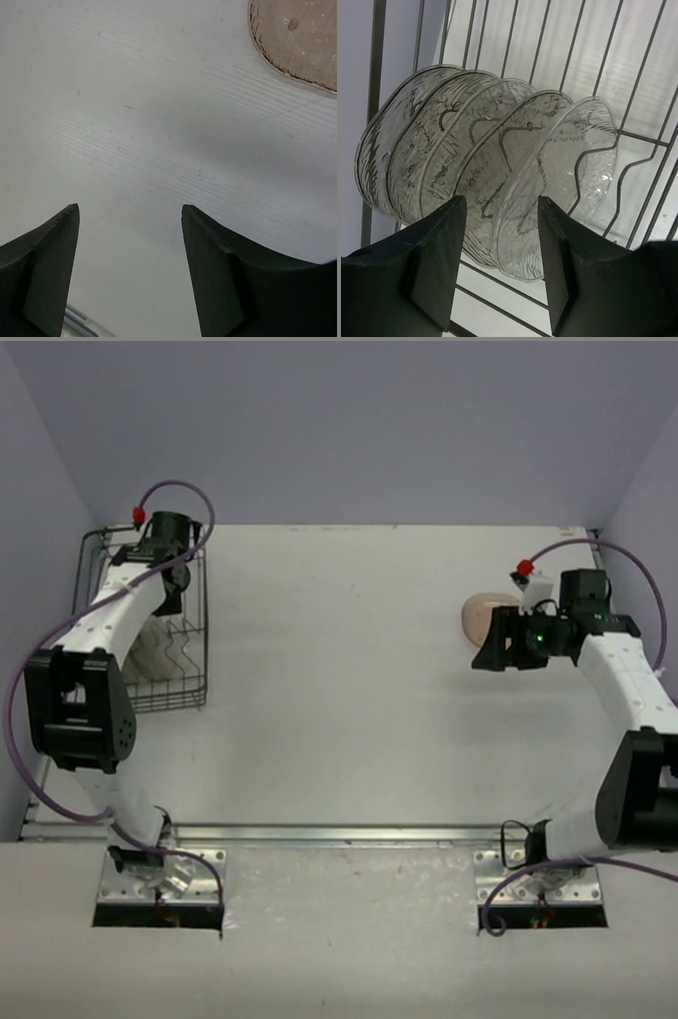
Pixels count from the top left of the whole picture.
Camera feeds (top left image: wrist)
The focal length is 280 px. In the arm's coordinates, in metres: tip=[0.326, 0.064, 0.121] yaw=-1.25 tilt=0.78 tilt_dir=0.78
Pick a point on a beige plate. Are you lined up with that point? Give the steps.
Beige plate: at (304, 42)
Where the gripper would land if it went straight down: (184, 174)
Error right in the picture ≈ 0.092 m
Error up in the picture ≈ 0.108 m
Picture right, in the arm's axes = (cos(yaw), sin(yaw)) = (cos(-1.25), sin(-1.25)) = (0.315, -0.949)
Picture up, in the arm's axes = (-sin(yaw), cos(yaw)) = (0.949, 0.315)
Move = error right · picture right + error up · picture up = 0.092 · (0.315, -0.949) + 0.108 · (0.949, 0.315) = (0.131, -0.053) m
Goal = tip + move = (0.326, 0.064) + (0.131, -0.053) = (0.457, 0.011) m
Distance to move = √(0.131² + (-0.053)²) = 0.141 m
Lined up (within 0.02 m)? 0.141 ≥ 0.02, so no
